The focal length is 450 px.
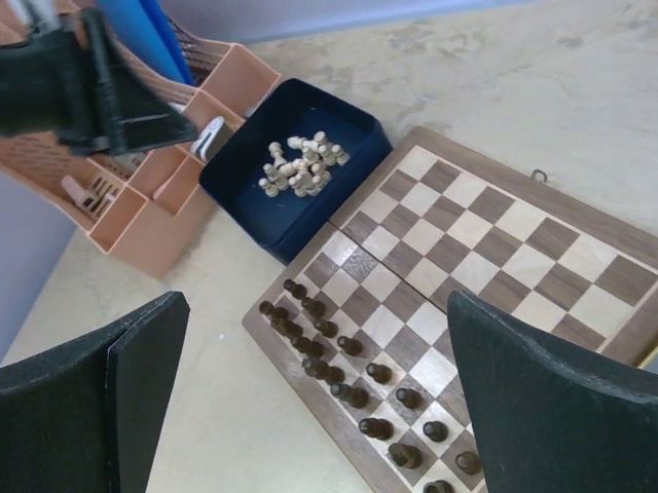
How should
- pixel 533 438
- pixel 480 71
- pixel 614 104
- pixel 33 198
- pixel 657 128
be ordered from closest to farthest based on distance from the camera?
pixel 533 438, pixel 657 128, pixel 614 104, pixel 480 71, pixel 33 198

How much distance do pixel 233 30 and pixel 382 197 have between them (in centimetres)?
51.3

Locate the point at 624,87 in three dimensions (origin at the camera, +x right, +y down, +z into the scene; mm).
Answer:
(281, -151, 427)

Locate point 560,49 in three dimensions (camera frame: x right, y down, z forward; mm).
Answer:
(246, -209, 478)

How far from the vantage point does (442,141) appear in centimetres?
46.4

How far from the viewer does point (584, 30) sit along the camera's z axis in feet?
1.562

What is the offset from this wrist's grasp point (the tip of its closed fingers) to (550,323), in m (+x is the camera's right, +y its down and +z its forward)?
(0.173, 0.041, 0.192)

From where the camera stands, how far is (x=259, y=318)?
1.538ft

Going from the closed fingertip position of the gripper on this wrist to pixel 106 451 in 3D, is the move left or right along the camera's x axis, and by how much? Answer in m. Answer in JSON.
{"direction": "left", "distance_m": 0.043}

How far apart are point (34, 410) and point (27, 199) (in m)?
0.795

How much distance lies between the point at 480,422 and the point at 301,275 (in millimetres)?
355

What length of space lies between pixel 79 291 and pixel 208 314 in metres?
0.275

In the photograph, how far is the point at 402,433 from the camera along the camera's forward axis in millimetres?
353

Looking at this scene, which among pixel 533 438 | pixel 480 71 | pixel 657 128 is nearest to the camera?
pixel 533 438

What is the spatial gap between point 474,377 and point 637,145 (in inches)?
15.03

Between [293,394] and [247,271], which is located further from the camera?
[247,271]

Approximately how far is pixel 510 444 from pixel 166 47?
68.3 cm

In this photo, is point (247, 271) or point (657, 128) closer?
point (657, 128)

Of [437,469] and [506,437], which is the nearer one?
[506,437]

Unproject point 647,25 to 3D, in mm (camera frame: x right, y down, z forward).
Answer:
(314, -219, 445)

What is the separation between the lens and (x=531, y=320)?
34.8 centimetres

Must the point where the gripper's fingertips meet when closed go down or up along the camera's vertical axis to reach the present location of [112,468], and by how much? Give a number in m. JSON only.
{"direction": "down", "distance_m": 0.031}

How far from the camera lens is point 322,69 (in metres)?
0.647

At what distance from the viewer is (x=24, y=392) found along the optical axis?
2.63 inches

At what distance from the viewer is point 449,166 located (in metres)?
0.445

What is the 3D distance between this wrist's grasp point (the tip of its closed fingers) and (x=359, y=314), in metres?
0.274

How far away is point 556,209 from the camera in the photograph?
380mm
